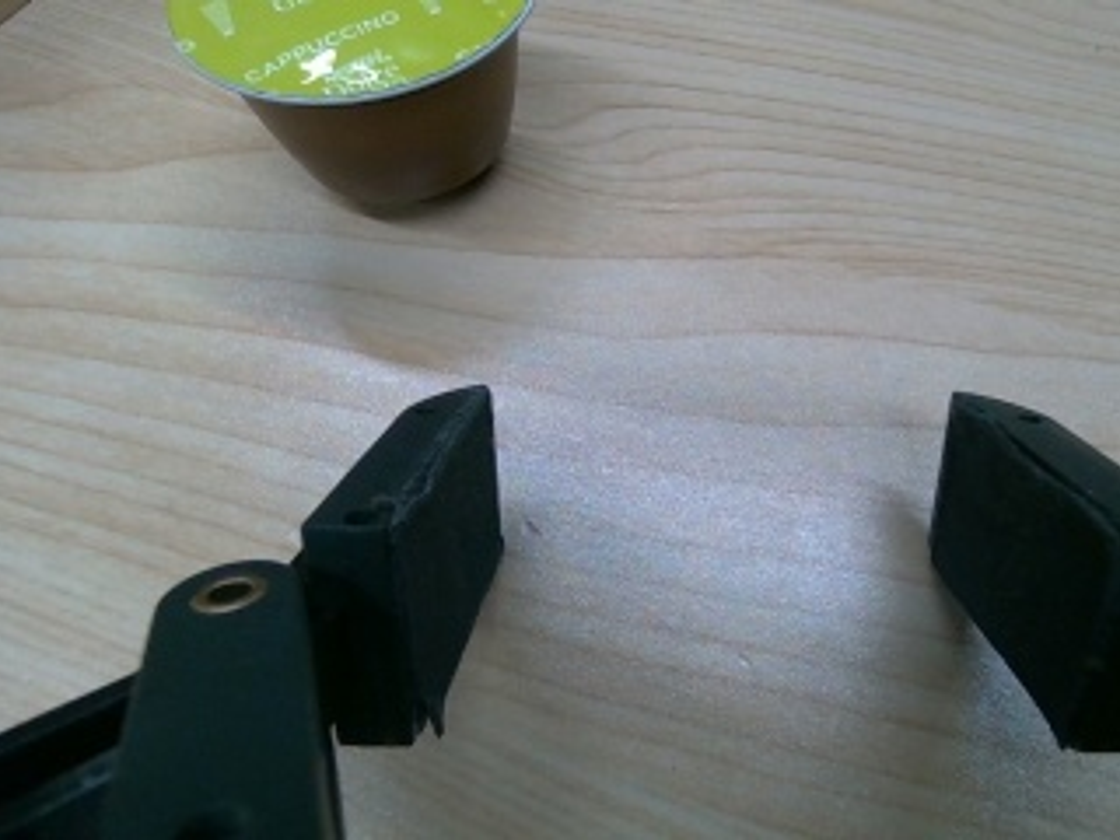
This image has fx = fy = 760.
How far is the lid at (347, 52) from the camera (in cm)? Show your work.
Actual size ≈ 4.3 cm
Opposite edges: (180, 52), (491, 52)
Size in the image = 491 - 180 = 311 px
Depth = focal length × actual size / size in the image = 760 × 4.3 / 311 = 10.5 cm
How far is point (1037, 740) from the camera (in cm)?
9.5
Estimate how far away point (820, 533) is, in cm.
10.8
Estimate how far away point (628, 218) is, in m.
0.14
